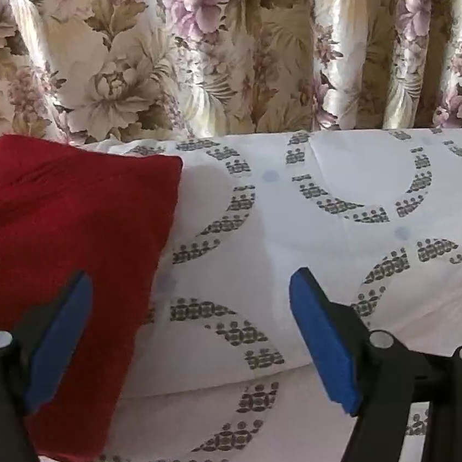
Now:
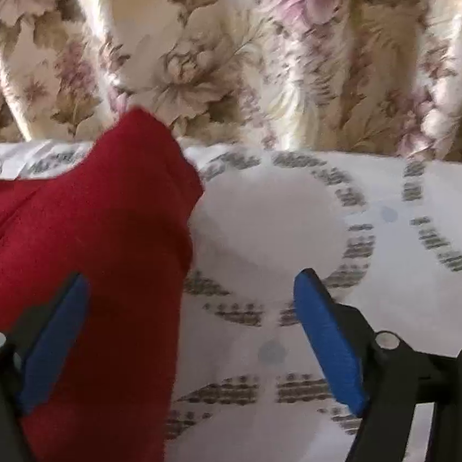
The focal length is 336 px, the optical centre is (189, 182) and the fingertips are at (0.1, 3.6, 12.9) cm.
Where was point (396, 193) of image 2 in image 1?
[280, 159]
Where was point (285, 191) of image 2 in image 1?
[185, 169]
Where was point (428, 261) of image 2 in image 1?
[308, 207]
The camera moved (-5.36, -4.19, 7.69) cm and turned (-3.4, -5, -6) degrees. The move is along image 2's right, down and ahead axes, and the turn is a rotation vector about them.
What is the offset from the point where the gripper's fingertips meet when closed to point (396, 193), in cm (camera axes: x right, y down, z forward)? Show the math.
In image 1: (280, 159)
Lens distortion: too large to triangulate
Depth ≈ 25.3 cm
Right of the camera ≈ 18.1 cm
Down from the camera ≈ 1.0 cm
Offset = (right, down, depth) − fingertips = (18.1, 1.0, 25.3) − (0.1, 3.6, 12.9) = (18.0, -2.6, 12.4) cm
Would the fingertips close on that exact spot? no
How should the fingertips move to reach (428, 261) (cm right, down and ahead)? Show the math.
In image 1: (308, 207)
Lens distortion: too large to triangulate
Depth ≈ 20.3 cm
Right of the camera ≈ 18.3 cm
Down from the camera ≈ 6.0 cm
Offset = (right, down, depth) − fingertips = (18.3, 6.0, 20.3) − (0.1, 3.6, 12.9) = (18.2, 2.4, 7.4) cm
Would the fingertips close on that exact spot? no
